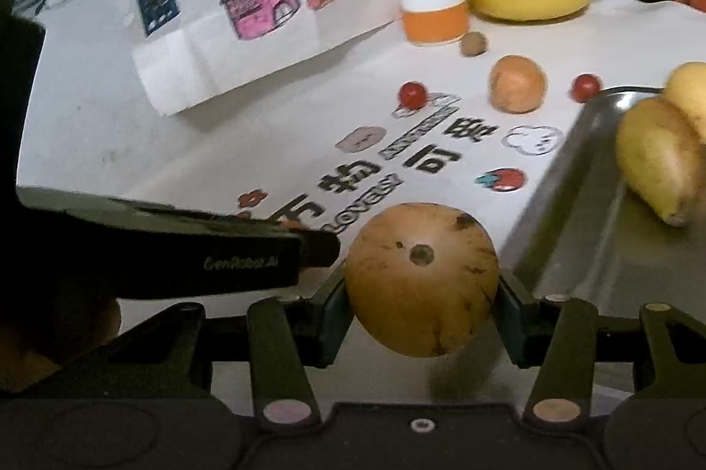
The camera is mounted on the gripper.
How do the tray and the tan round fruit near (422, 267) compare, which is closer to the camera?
The tan round fruit
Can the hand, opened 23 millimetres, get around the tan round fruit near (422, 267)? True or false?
False
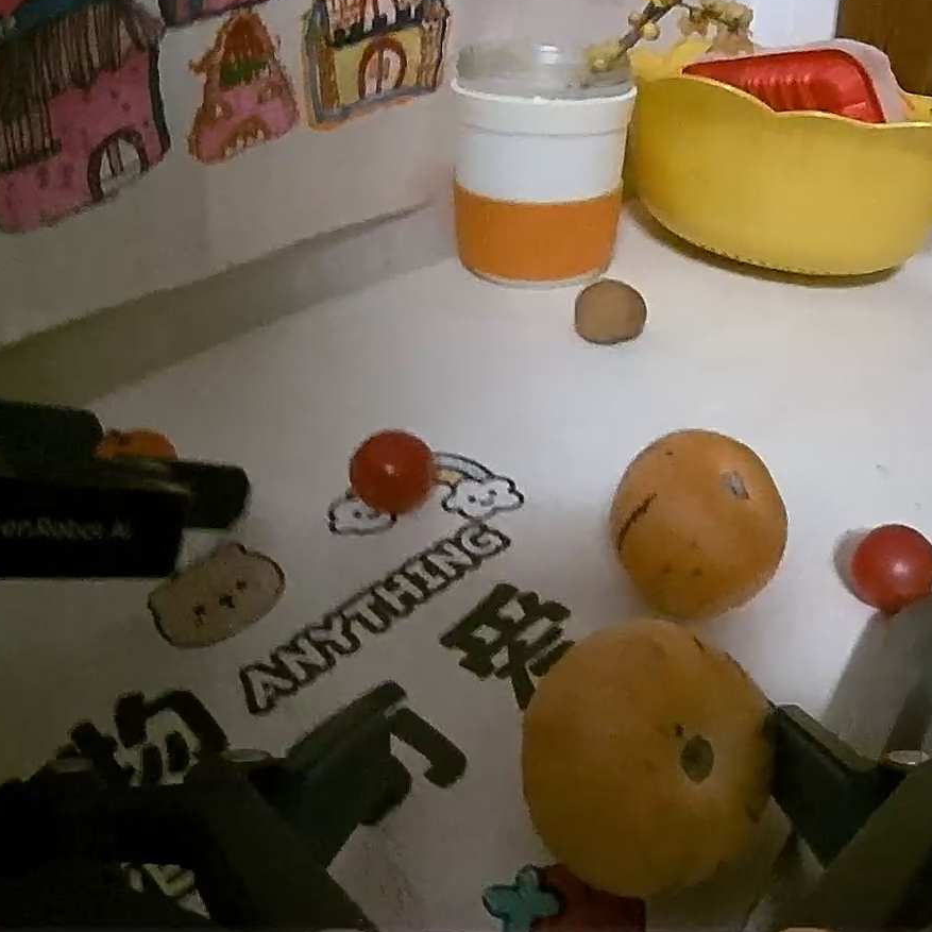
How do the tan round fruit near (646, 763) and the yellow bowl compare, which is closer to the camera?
The tan round fruit
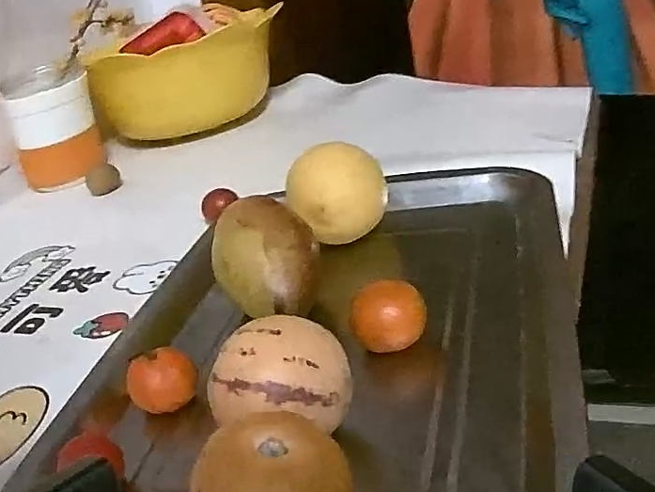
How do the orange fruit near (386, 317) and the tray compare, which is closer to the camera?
The tray
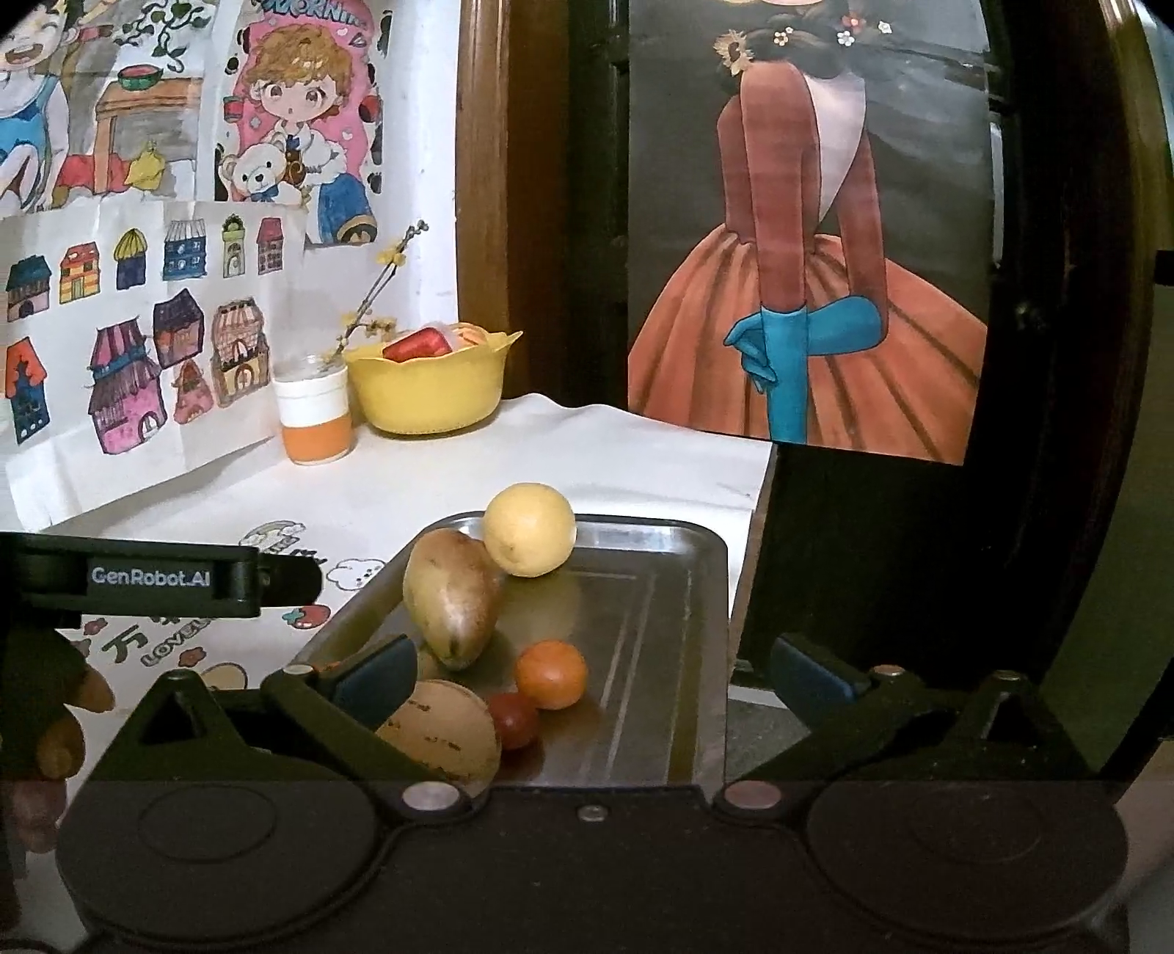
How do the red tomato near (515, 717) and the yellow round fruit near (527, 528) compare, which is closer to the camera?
The red tomato
